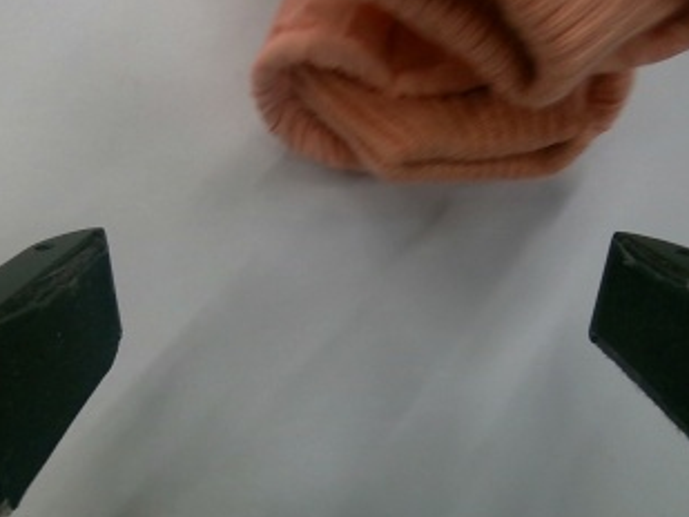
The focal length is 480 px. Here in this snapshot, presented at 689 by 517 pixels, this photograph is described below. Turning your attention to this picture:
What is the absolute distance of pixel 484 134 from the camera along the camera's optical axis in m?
0.122

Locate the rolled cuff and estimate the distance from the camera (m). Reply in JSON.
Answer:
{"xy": [453, 92], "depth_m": 0.121}

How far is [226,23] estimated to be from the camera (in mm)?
168

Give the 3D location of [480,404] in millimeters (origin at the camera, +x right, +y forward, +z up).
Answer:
(36, 132, -39)

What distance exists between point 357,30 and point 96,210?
0.088 meters

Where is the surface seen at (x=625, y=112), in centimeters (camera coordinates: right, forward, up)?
(10.2, 17.9, 5.3)

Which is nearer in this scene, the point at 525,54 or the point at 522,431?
the point at 525,54

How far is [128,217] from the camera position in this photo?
137 millimetres

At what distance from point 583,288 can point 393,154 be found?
2.95 inches

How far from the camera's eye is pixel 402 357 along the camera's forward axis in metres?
0.134

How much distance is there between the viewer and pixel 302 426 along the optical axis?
4.85 inches

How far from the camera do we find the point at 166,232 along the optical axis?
13.7 cm

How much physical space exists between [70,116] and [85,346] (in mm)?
105

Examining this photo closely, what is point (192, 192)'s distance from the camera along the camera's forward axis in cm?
14.3

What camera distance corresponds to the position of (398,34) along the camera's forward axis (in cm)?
11.5

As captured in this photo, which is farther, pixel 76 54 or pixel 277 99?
pixel 76 54

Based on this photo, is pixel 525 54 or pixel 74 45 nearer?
pixel 525 54

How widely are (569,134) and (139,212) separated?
12.1 cm
